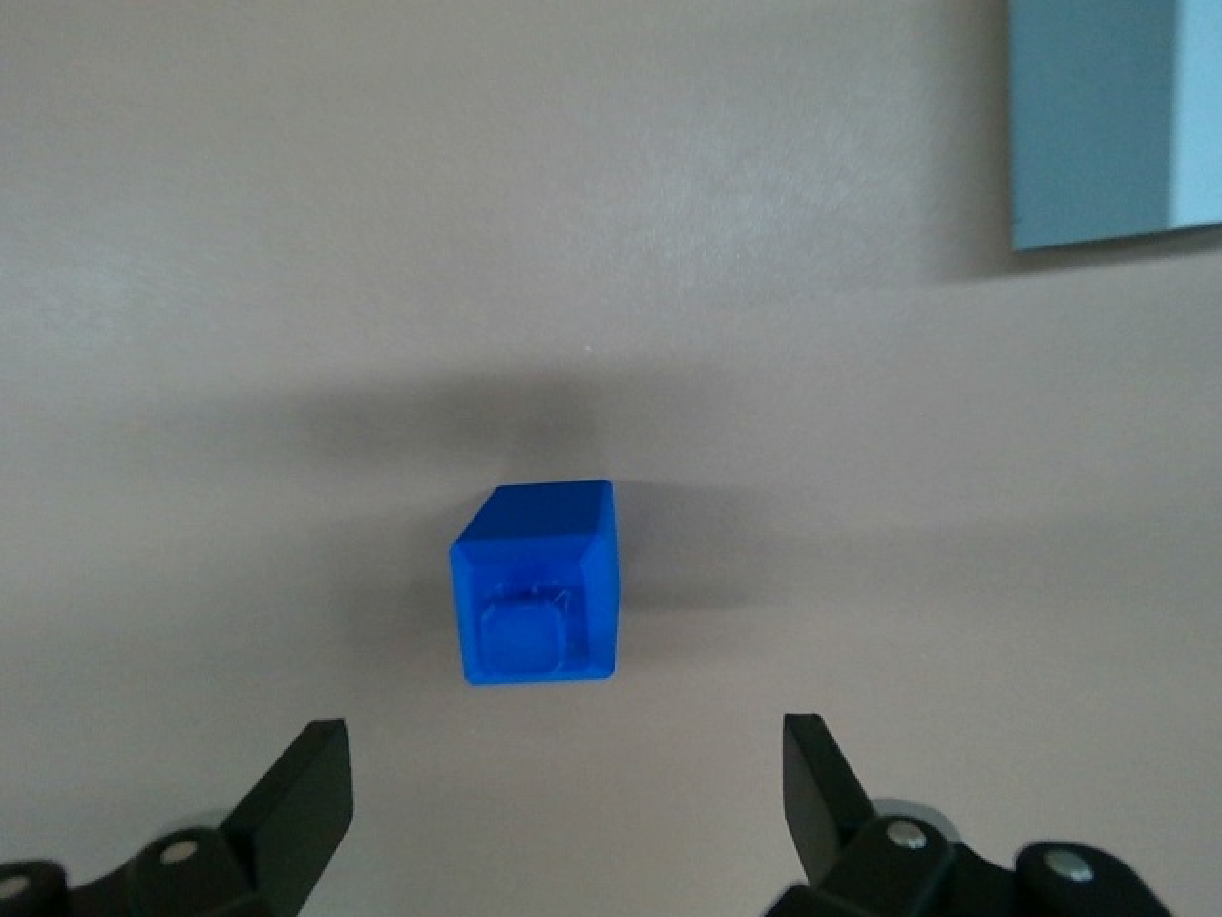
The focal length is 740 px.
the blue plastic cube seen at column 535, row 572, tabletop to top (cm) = 7
